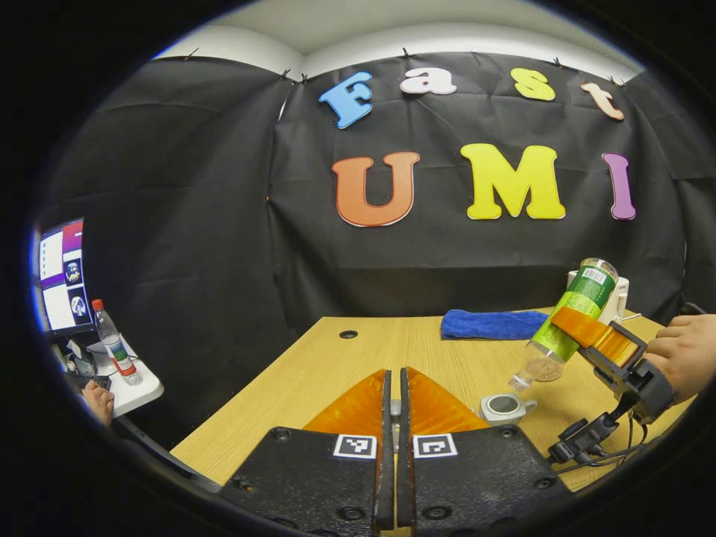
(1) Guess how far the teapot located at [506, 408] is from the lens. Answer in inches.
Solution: Approximately 8.2 in.
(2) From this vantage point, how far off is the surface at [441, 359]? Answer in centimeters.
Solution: Close to 46.3 cm.
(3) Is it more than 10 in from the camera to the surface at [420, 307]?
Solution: Yes.
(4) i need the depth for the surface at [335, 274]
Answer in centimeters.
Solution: About 80.4 cm from the camera.
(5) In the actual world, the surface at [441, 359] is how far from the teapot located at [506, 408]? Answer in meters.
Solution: Roughly 0.257 m in a straight line.
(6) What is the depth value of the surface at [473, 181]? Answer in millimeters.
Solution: About 635 mm from the camera.
